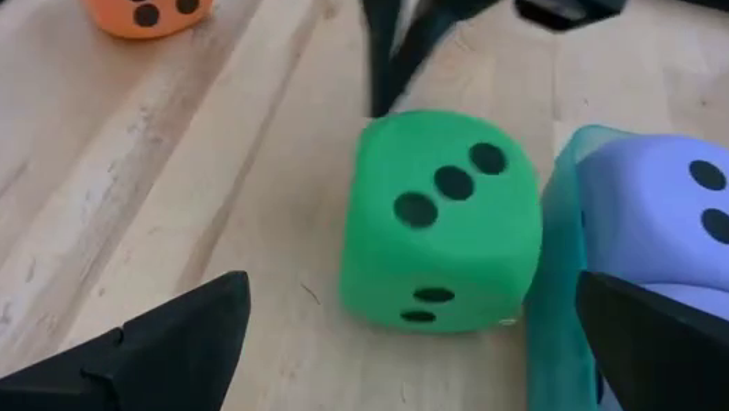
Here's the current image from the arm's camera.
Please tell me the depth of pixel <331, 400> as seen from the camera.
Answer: Its depth is about 203 mm.
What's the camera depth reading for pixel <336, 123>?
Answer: Somewhere near 292 mm.
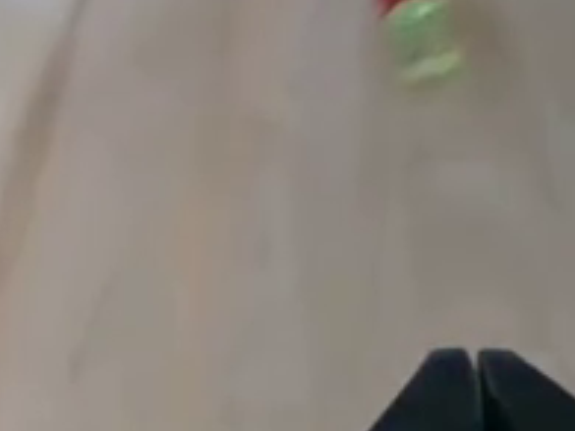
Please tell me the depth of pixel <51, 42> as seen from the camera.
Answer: Its depth is about 270 mm.
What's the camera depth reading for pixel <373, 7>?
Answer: Somewhere near 240 mm.
